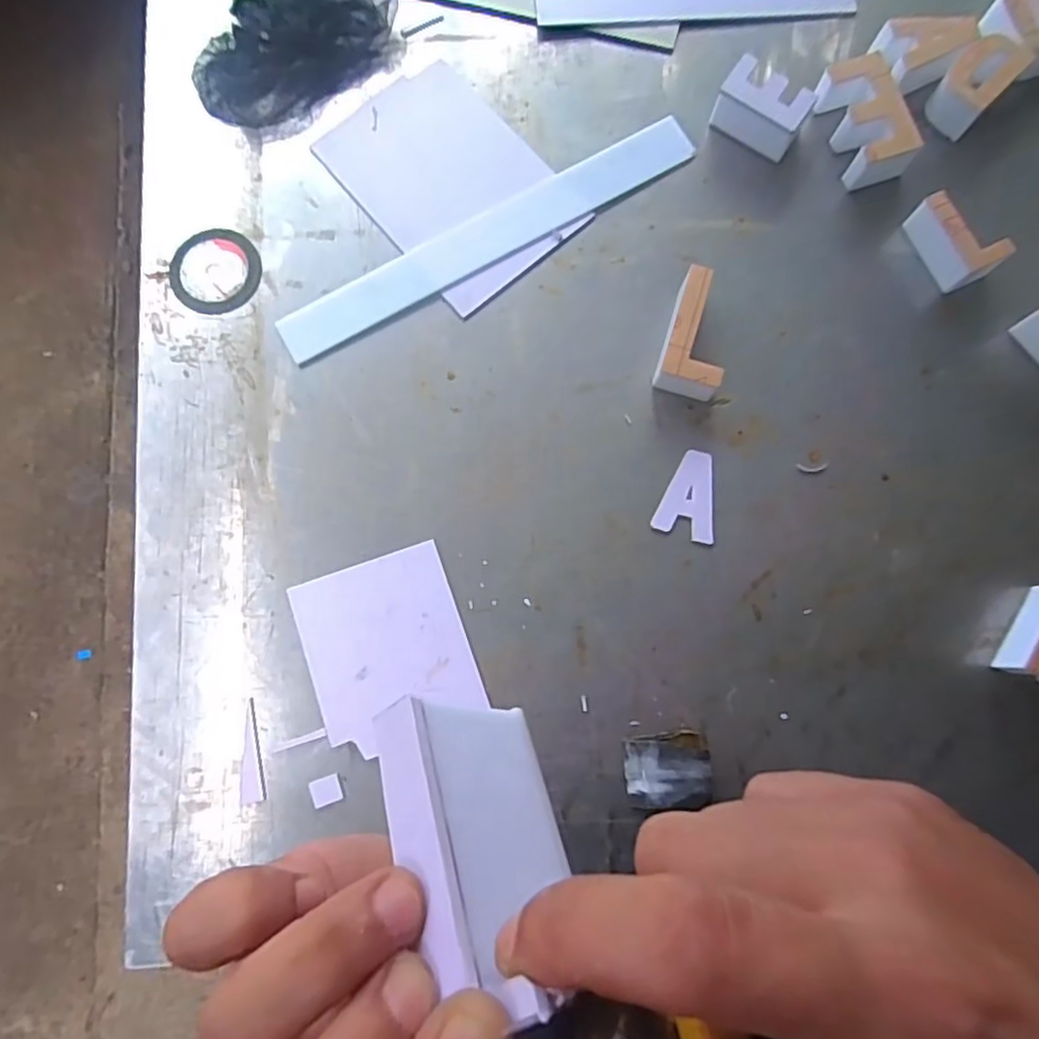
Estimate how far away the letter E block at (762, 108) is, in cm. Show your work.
Edge pixels: (721, 84), (799, 130)
Physical size ≈ 9.0 cm
Size in the image = √((799 − 721)² + (130 − 84)²) = 91 px
Focal length ≈ 660 px
Distance = focal length × physical size / size in the image = 660 × 9.0 / 91 = 65.3 cm
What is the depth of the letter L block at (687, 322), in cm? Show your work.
Edge pixels: (712, 271), (675, 394)
Physical size ≈ 12.2 cm
Size in the image = √((712 − 675)² + (394 − 271)²) = 128 px
Distance = focal length × physical size / size in the image = 660 × 12.2 / 128 = 62.9 cm
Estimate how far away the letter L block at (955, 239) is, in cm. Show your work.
Edge pixels: (930, 194), (983, 277)
Physical size ≈ 9.5 cm
Size in the image = √((983 − 930)² + (277 − 194)²) = 98 px
Distance = focal length × physical size / size in the image = 660 × 9.5 / 98 = 64.0 cm
